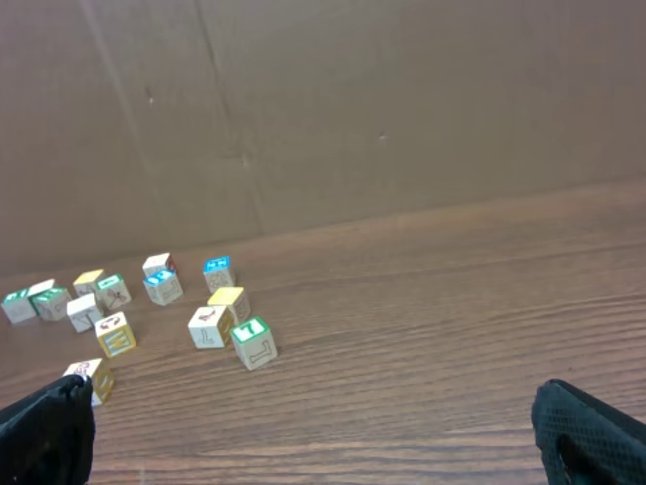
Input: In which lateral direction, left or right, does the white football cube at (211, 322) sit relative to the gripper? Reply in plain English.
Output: Relative to the gripper, the white football cube at (211, 322) is on the left.
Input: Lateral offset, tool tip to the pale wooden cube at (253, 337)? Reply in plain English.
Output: Lining my fingers up with the pale wooden cube at (253, 337) takes a sideways move of 6.5 cm left.
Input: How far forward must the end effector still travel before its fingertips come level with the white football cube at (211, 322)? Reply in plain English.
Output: Counting only the direction the gripper points, the white football cube at (211, 322) is ahead of the jaw tips by 27.3 cm.
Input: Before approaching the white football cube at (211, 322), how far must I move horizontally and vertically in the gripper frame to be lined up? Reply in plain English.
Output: The sideways and vertical offset from the gripper's axis to the white football cube at (211, 322) is 11.0 cm left and 17.2 cm down.
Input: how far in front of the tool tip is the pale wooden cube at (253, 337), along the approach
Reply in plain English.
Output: The gripper's remaining advance to be level with the pale wooden cube at (253, 337) is 24.0 cm.
